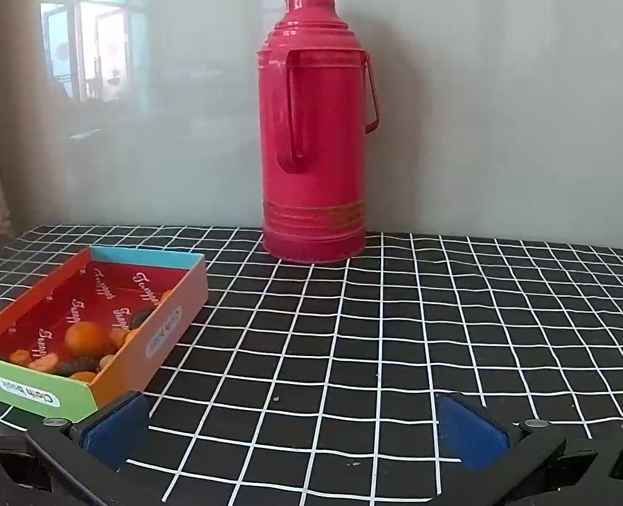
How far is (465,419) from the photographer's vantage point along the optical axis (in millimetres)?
104

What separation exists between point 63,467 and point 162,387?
1.053 ft

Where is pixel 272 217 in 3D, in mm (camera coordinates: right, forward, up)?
(-52, 600, 49)

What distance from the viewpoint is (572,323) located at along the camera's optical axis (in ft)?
1.48

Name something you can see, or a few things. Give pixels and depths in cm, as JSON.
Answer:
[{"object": "thermos", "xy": [314, 129], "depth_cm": 52.7}, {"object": "black checked cloth", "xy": [474, 330], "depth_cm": 44.4}, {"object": "box", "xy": [26, 390], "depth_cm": 29.4}, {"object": "orange", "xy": [86, 339], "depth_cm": 37.1}]

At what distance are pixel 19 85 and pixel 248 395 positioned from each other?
0.77 m

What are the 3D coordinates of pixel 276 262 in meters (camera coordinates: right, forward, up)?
(-0.047, 0.601, -0.012)

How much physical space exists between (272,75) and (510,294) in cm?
39.4

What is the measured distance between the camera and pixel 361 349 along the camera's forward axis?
1.365 ft

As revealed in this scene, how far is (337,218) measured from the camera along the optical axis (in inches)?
22.90

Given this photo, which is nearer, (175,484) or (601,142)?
(175,484)

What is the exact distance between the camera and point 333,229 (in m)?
0.58

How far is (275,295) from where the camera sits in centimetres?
51.5

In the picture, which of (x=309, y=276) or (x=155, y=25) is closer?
(x=309, y=276)

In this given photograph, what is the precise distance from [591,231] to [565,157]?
14.3 cm

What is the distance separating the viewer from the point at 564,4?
538 mm

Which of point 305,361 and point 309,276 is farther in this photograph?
point 309,276

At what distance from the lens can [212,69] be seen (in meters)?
0.66
